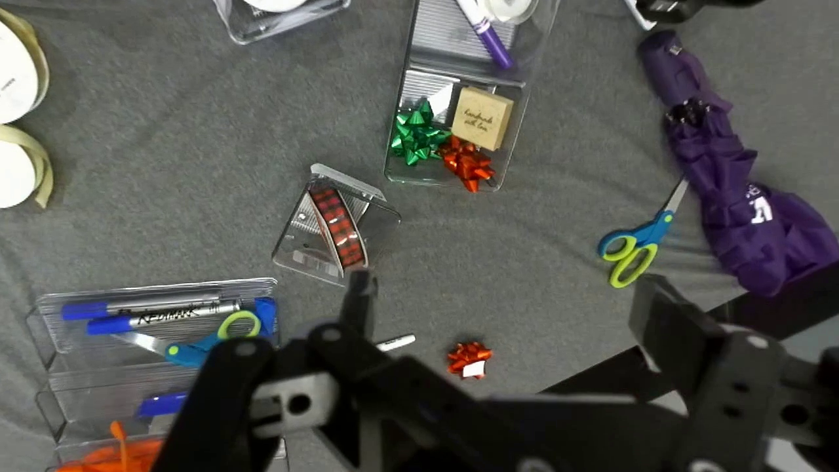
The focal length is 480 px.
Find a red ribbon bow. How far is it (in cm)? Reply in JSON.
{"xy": [467, 161], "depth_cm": 49.4}
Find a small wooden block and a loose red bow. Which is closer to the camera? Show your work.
Small wooden block: pixel (482, 118), depth ≈ 49.2 cm
Loose red bow: pixel (469, 359), depth ≈ 66.2 cm
Depths: 49.2 < 66.2
Answer: small wooden block
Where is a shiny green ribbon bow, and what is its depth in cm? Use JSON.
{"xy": [417, 135], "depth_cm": 50.8}
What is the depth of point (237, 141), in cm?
49.6
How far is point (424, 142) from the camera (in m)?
0.51
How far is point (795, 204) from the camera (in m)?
0.62
